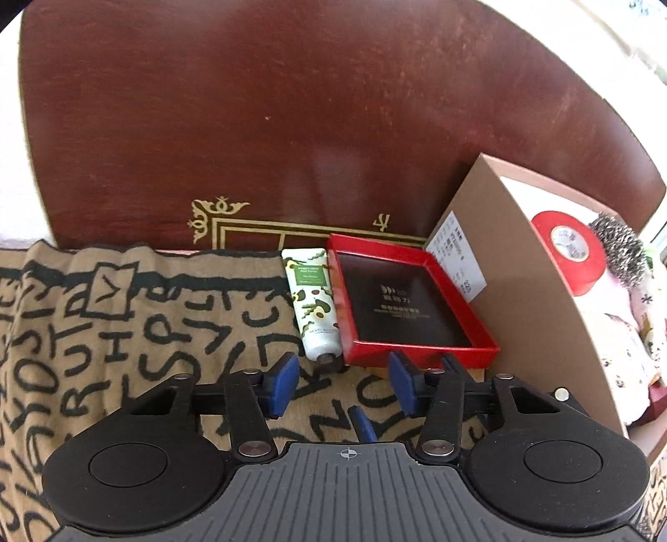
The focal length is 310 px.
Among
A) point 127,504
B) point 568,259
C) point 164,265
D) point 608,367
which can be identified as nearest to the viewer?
point 127,504

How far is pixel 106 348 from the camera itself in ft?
0.527

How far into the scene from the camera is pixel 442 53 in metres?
0.165

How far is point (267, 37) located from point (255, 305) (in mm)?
185

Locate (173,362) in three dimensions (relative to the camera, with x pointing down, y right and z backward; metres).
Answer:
(0.051, -0.112, -0.174)

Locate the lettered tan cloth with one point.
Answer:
(125, 333)

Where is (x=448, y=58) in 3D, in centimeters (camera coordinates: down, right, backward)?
(-15.8, 7.1, -16.9)

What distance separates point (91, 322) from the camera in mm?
166

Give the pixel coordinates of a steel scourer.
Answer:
[616, 245]

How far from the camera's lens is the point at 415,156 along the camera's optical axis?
0.764 ft

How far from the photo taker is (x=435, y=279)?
0.884ft

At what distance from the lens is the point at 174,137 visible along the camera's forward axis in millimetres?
178

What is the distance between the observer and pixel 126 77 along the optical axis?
131 mm

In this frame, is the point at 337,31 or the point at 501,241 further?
the point at 501,241

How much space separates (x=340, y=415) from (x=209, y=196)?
19.0 cm

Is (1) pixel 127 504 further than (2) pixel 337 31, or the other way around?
(2) pixel 337 31

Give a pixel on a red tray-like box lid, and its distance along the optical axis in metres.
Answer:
[408,300], 0.231 metres

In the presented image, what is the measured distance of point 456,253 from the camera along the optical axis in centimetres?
25.7

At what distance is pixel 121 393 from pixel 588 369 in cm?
27.6

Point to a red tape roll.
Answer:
(571, 254)

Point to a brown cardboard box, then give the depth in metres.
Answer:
(520, 292), 0.186 metres

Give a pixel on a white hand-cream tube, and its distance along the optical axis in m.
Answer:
[312, 300], 0.225 m

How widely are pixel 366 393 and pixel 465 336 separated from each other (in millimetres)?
84
